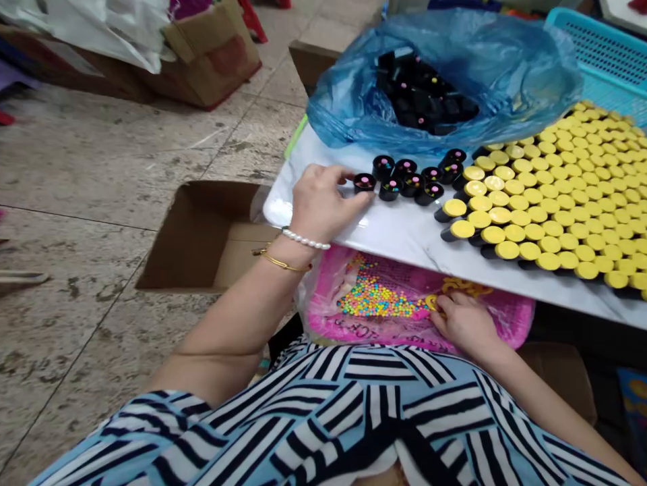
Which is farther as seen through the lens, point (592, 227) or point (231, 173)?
point (231, 173)

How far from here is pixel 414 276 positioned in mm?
399

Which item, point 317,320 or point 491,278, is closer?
point 491,278

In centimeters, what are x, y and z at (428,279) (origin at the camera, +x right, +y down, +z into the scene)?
(20.0, 9.7, 39.2)

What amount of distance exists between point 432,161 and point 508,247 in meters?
0.217

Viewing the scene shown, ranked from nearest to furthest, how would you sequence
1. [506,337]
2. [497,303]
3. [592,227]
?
[592,227] → [506,337] → [497,303]

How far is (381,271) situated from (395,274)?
0.030 meters

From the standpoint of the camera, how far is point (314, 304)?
1.152 feet

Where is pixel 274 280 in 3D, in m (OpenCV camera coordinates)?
(-0.050, 0.054, 0.263)

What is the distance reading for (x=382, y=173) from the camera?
11.89 inches

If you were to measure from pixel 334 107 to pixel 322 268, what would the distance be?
0.328m

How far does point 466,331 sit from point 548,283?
0.518 ft

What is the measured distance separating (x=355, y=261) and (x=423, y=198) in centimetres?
20.0

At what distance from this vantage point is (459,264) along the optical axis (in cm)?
27.4

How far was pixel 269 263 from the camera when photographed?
0.878ft

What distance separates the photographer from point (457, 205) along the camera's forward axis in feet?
0.835

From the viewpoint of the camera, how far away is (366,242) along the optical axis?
12.01 inches

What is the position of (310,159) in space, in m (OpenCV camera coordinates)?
(-0.019, -0.166, 0.347)

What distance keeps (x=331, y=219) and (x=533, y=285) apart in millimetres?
319

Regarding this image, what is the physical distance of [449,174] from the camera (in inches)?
11.55

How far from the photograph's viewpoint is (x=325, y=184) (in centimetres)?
24.9

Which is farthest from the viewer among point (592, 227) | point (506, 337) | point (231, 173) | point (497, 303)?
point (231, 173)

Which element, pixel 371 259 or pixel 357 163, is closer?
pixel 357 163
